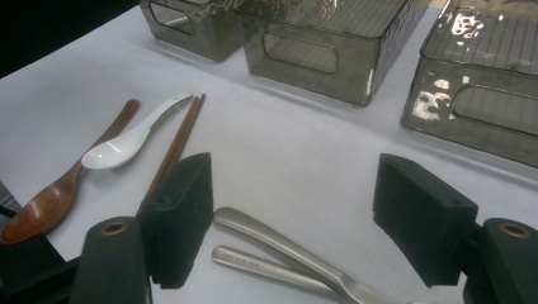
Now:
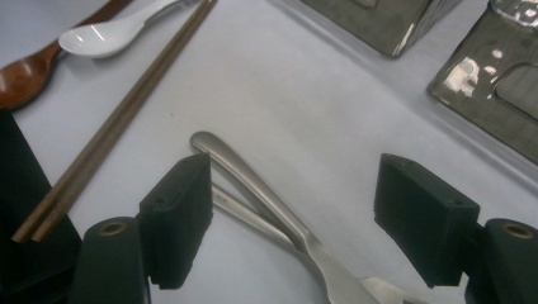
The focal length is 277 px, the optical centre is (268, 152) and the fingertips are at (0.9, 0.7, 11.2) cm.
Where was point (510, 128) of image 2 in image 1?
[480, 137]
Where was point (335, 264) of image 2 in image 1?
[375, 297]
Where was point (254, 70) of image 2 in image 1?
[251, 144]
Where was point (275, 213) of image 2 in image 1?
[305, 263]
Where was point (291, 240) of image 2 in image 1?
[327, 285]
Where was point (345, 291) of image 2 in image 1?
out of view
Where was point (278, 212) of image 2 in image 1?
[307, 261]
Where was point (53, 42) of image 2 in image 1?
[76, 163]
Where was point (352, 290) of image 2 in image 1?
out of view
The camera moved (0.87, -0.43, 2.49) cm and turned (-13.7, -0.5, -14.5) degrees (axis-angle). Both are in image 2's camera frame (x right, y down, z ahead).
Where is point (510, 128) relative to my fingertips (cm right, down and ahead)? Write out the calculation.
Match in image 1: (480, 137)
Lens distortion: small
Without the rotation = (480, 137) rotated by (13.7, 0.5, 14.5) degrees = (493, 125)
Shift in x = 493 - 510 = -17 px
Pixels from centre = 493 - 268 = 225 px
Depth = (focal length * move right - pixels from centre * move ahead) / shift = (277 * 0.87 - 225 * 2.49) / (-17) = (240.99 - 560.25) / (-17) = -319.26 / (-17) = 18.8 cm
Right of the camera ~ 16.6 cm
Down from the camera ~ -1.6 cm
Offset = (right, down, depth) - fingertips = (16.6, -1.6, 18.8) - (0.9, 0.7, 11.2) = (15.7, -2.3, 7.6) cm
Is that point where the fingertips would close? no
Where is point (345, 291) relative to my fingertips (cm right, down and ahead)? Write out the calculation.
Match in image 1: out of view, so can't triangulate
Estimated depth ~ 15.3 cm
Right of the camera = (x - centre x) * depth / focal length = (345 - 268) * 15.3 / 277 = 4.3 cm
Down from the camera = (y - centre y) * depth / focal length = (291 - 152) * 15.3 / 277 = 7.7 cm
Offset = (right, down, depth) - fingertips = (4.3, 7.7, 15.3) - (0.9, 0.7, 11.2) = (3.4, 7.0, 4.1) cm
Is that point where the fingertips would close? no
